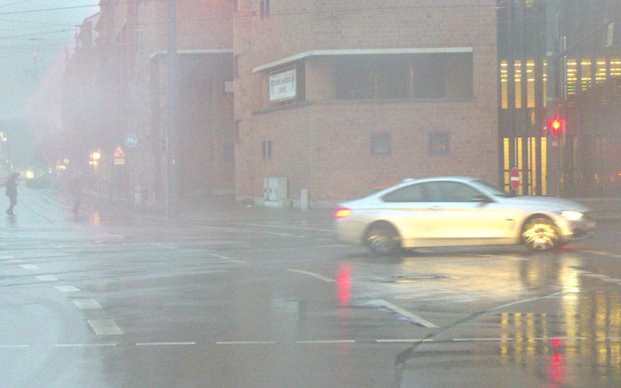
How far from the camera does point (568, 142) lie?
191 feet

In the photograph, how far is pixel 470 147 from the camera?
2616 inches

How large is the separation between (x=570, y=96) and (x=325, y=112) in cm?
1227

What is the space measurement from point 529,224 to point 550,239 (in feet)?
1.46

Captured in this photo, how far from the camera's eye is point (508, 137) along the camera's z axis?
218ft

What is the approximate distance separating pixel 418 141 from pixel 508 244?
3886 cm

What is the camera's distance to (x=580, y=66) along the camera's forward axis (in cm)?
5796

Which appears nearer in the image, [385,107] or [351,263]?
[351,263]

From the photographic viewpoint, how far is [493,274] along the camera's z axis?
27860mm

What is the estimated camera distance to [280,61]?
75053mm

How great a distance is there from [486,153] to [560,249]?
39.0 metres

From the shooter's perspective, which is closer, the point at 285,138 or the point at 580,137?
the point at 580,137

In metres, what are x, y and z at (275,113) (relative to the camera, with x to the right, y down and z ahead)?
(-1.67, -3.82, 76.53)

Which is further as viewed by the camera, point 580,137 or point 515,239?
point 580,137

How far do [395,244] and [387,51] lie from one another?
38.7 metres

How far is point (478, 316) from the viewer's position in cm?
2784

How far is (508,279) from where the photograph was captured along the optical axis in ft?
91.1

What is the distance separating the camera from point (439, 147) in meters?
66.5

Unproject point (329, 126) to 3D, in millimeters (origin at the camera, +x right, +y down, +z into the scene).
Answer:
(783, -2804, 66718)

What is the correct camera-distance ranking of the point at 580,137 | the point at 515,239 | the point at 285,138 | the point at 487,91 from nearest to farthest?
the point at 515,239 < the point at 580,137 < the point at 487,91 < the point at 285,138

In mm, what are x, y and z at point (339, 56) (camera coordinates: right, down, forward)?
(1212, -5825, 68265)

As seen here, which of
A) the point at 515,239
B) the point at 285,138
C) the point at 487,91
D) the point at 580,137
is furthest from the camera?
the point at 285,138

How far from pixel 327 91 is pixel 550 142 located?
9.66 metres
